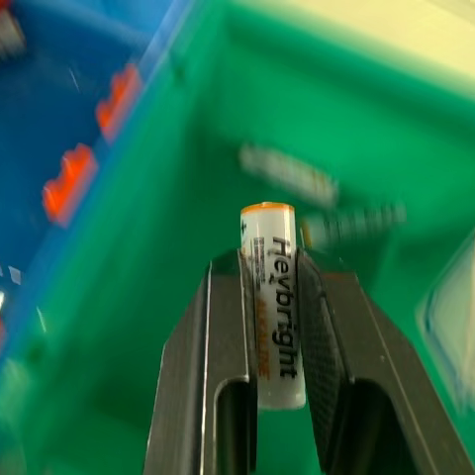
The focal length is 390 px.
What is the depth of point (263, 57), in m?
0.137
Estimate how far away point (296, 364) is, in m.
0.085
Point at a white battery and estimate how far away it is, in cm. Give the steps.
Location: (272, 296)
Endpoints: (266, 203), (277, 408)
Apparent size = √((277 − 266)² + (408 − 203)²) = 205 px
Actual size ≈ 4.8 cm
Depth = focal length × actual size ÷ apparent size = 390 × 4.8 ÷ 205 = 9.1 cm
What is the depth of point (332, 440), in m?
0.062
